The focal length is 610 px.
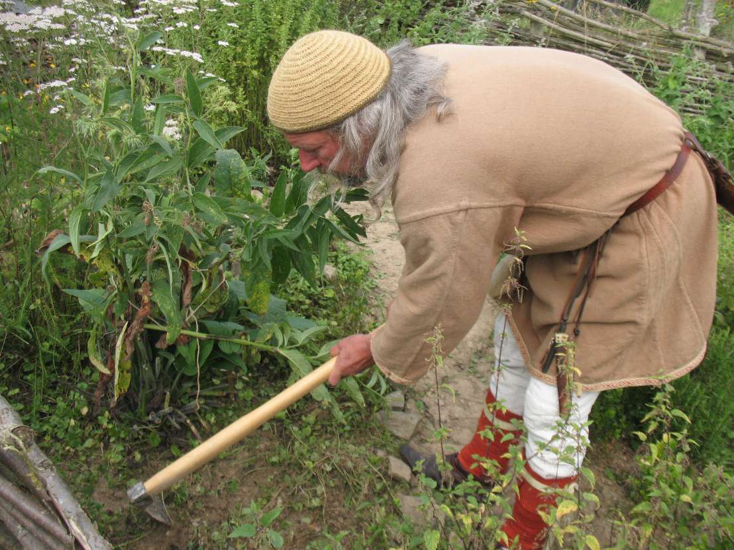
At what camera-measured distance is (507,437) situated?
1625 mm

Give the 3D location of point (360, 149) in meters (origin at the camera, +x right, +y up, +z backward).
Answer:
(-0.02, 0.35, -1.67)

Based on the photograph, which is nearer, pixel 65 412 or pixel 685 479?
pixel 685 479

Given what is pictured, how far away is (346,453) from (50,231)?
149cm

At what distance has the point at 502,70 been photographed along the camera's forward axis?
5.53ft

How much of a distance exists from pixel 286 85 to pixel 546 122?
70 cm

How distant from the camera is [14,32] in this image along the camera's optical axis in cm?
260

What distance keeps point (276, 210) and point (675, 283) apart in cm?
132

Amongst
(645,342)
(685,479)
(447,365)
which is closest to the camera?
(685,479)

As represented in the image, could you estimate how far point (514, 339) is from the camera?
2.23 metres

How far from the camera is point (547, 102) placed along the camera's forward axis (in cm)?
163

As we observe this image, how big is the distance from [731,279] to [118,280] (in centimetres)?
293

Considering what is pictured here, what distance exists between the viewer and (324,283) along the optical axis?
334cm

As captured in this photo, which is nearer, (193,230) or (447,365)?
(193,230)

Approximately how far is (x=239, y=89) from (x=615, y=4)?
380 centimetres

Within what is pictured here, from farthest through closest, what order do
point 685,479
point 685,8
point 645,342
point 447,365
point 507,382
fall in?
point 685,8 > point 447,365 > point 507,382 > point 645,342 > point 685,479

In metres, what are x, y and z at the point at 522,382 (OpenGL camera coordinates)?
(0.59, -0.41, -2.29)

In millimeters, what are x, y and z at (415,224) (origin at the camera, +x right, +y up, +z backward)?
(127, 133, -1603)

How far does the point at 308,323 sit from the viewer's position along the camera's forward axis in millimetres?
2670

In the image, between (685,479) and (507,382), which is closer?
(685,479)

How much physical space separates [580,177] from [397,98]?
0.54 m

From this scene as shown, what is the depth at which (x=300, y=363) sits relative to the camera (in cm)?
241

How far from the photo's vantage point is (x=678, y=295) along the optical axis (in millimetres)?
1894
